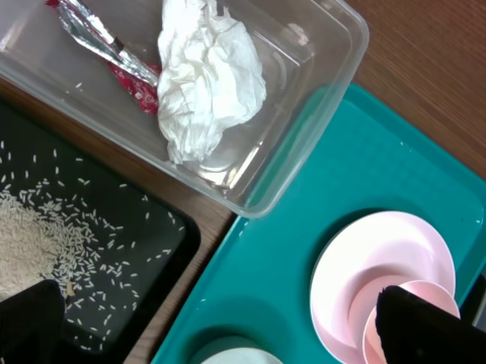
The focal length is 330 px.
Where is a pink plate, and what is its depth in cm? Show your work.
Pixel: (390, 244)
Edge pixels: (314, 324), (436, 232)
Size in the image = √((436 − 314)² + (324 − 232)²) = 153 px
Physical size ≈ 18.1 cm
Depth = focal length × physical size ÷ size in the image = 330 × 18.1 ÷ 153 = 39.0 cm
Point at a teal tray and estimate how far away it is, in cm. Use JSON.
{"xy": [377, 168], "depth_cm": 38.5}
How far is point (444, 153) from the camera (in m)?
0.388
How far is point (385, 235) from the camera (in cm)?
38.3
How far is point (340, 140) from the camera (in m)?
0.374
